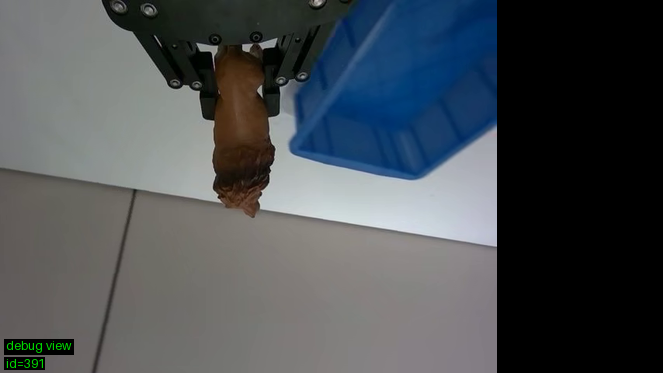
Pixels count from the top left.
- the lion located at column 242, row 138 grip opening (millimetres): 29
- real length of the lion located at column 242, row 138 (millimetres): 78
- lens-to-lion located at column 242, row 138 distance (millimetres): 156
